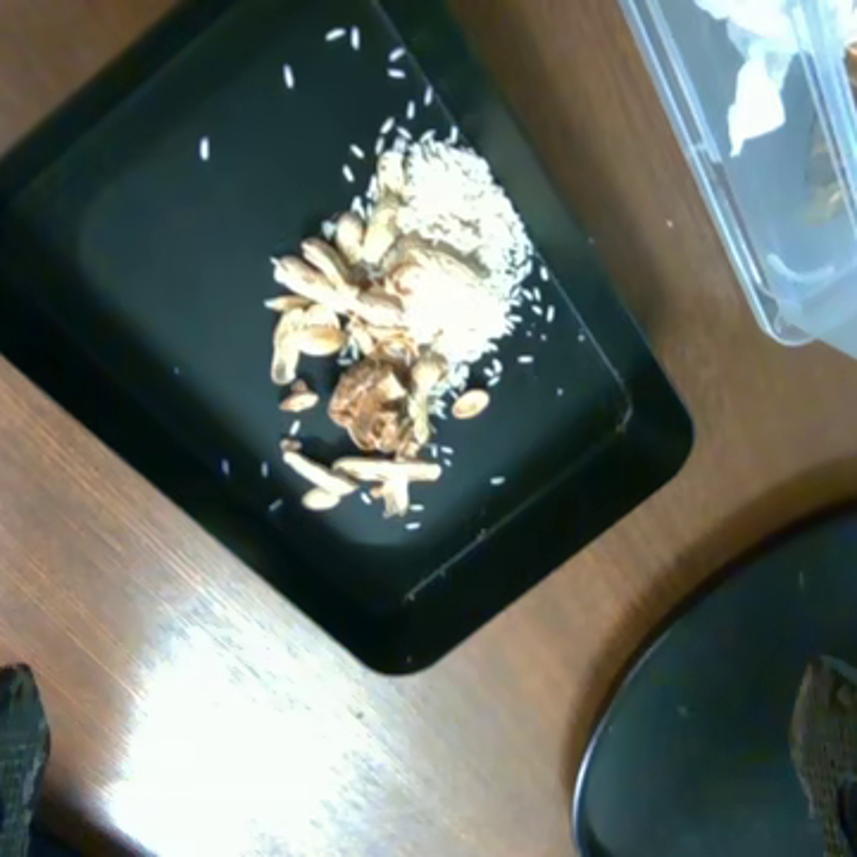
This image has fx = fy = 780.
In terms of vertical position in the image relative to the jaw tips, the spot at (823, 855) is further down.
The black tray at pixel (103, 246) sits 242 mm from the gripper's fingertips.
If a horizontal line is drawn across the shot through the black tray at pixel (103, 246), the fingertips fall below it.
